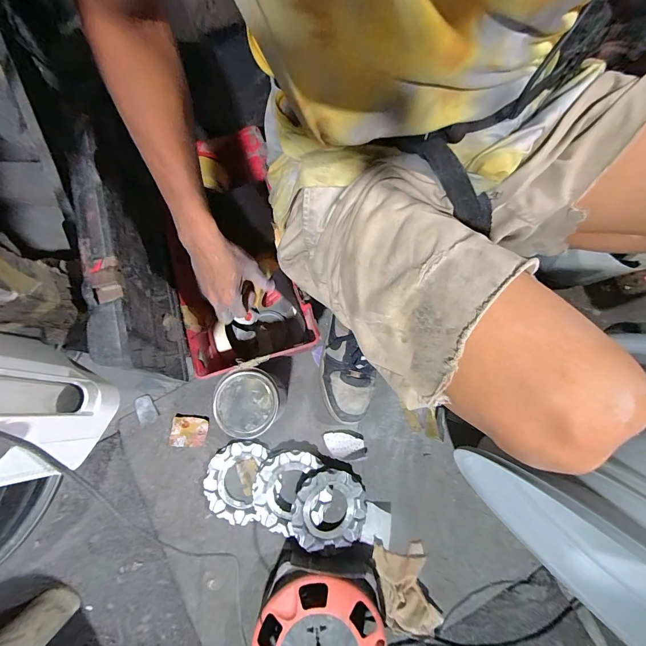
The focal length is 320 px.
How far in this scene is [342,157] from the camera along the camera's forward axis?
300 mm

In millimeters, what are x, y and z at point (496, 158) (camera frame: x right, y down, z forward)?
(175, -166, 325)

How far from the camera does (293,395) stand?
2.064 feet

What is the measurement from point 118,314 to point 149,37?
26.0cm

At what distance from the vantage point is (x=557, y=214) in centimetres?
39.5

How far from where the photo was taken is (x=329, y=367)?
1.929 ft

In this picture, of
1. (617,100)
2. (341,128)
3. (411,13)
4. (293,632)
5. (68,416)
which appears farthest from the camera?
(293,632)

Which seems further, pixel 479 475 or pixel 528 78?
pixel 479 475

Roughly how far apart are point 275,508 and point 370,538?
0.177m

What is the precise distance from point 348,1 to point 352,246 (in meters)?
0.161

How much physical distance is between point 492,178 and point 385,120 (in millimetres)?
127

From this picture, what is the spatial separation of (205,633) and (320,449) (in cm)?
34.5

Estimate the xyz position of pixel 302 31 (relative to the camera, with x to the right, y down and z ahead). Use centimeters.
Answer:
(-1.3, -18.7, 20.6)

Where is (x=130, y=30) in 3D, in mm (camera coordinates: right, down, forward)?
(-171, -261, 288)

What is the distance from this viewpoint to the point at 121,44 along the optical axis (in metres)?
0.290

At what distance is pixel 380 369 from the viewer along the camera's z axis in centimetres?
31.7

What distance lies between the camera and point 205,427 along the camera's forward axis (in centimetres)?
60.5

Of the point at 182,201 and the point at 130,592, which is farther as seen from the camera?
the point at 130,592

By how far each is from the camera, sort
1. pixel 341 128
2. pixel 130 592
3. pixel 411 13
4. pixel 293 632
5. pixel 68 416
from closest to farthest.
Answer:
pixel 411 13 < pixel 341 128 < pixel 68 416 < pixel 293 632 < pixel 130 592

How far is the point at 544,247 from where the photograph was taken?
45.9 cm

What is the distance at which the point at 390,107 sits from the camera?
0.854ft

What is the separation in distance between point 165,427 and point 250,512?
8.73 inches

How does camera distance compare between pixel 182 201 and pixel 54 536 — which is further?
pixel 54 536
